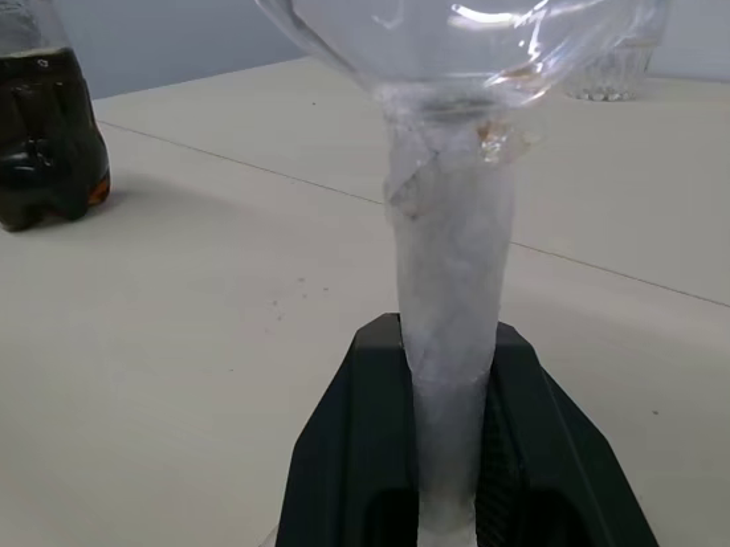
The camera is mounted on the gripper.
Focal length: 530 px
**Tell me if the spot at pixel x=37, y=163 is nearer to the camera than 150mm.**
no

**In the actual world, the spot at pixel x=463, y=327 is how far from the spot at pixel x=37, y=163?**
around 312mm

**If you measured straight from the spot at pixel x=425, y=224 to the spot at pixel x=429, y=492 with a ruler, what would you get?**
around 39mm

**Range to the spot at pixel x=463, y=327?**
around 66mm

**What depth would a depth sensor at the camera report for the spot at pixel x=429, y=492?**
around 75mm

